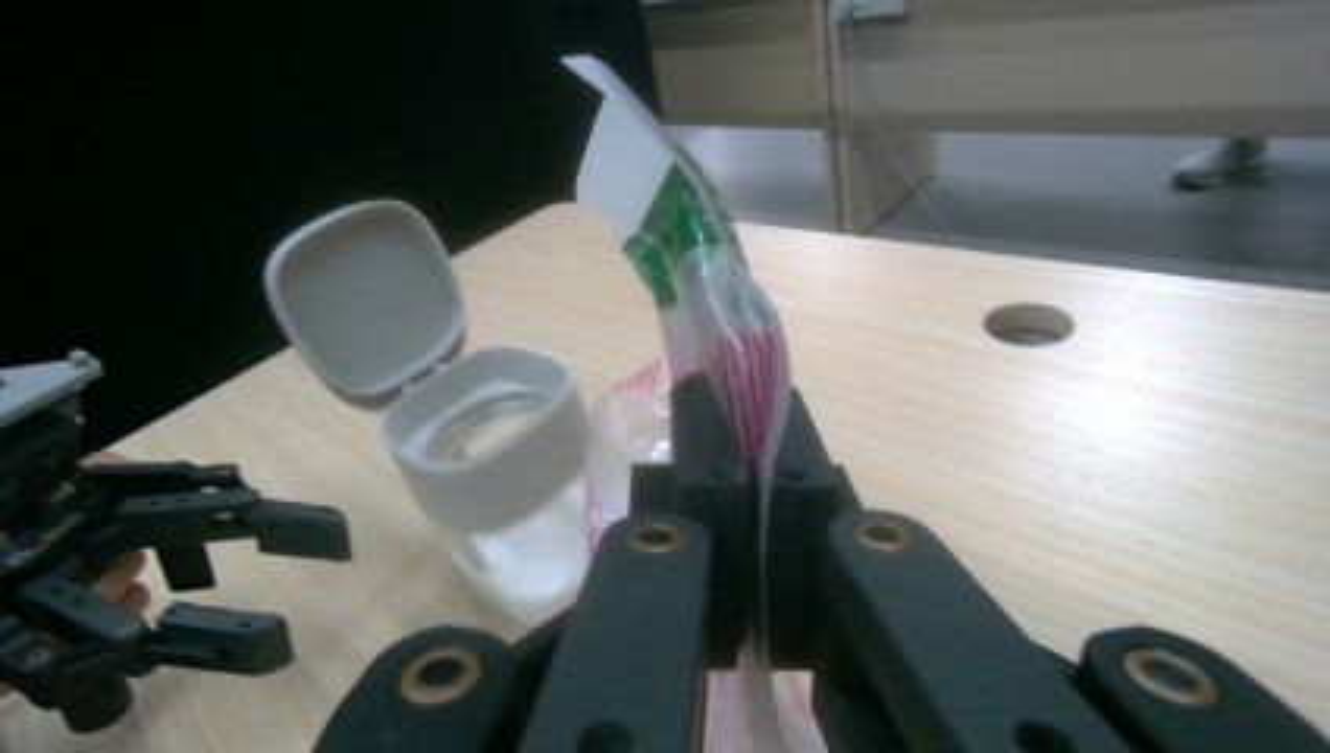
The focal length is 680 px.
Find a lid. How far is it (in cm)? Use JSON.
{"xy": [359, 274], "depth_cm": 28.4}
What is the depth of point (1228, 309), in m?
0.391
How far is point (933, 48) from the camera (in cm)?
155.0
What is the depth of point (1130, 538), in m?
0.283
